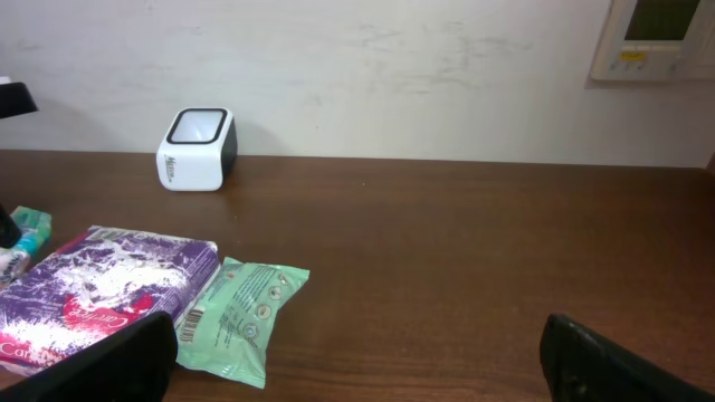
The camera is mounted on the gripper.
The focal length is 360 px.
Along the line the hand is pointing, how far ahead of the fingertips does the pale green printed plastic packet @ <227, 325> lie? 0.126 meters
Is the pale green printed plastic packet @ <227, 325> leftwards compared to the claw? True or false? true
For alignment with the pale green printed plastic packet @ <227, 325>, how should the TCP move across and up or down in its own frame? left 0.092 meters, down 0.119 meters
